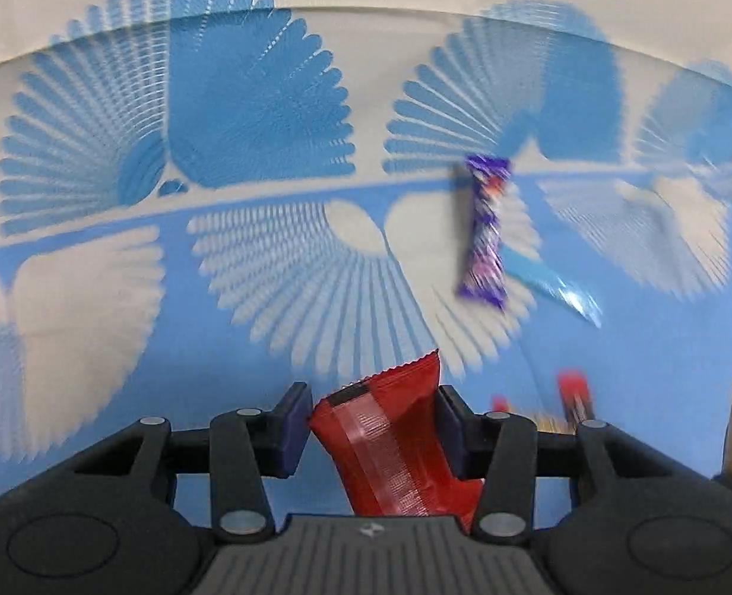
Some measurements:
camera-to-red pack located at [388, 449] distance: 14.3 centimeters
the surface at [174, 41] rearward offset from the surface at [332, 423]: 7.7 centimeters
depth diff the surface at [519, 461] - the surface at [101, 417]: -15.8 centimeters
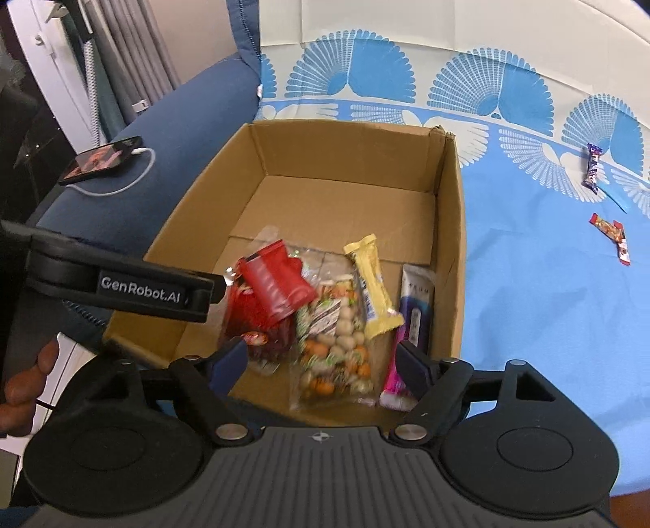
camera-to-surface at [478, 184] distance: 43.5 centimeters
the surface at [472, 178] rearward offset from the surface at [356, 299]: 14.1 centimeters
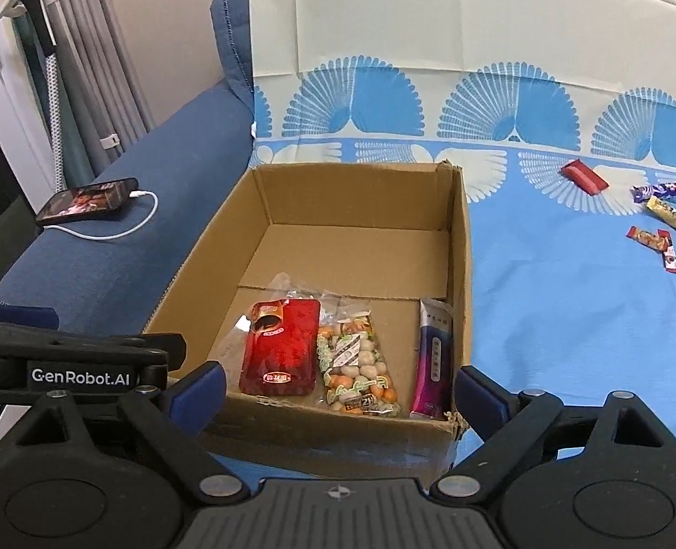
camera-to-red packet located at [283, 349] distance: 40.6 centimeters
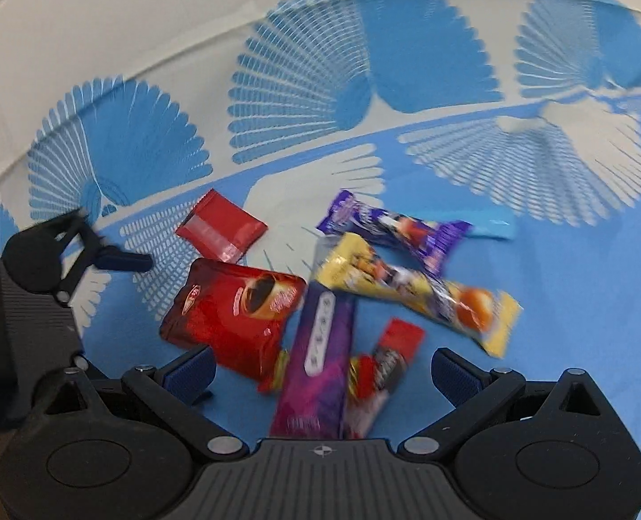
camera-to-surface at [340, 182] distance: 27.9 centimeters
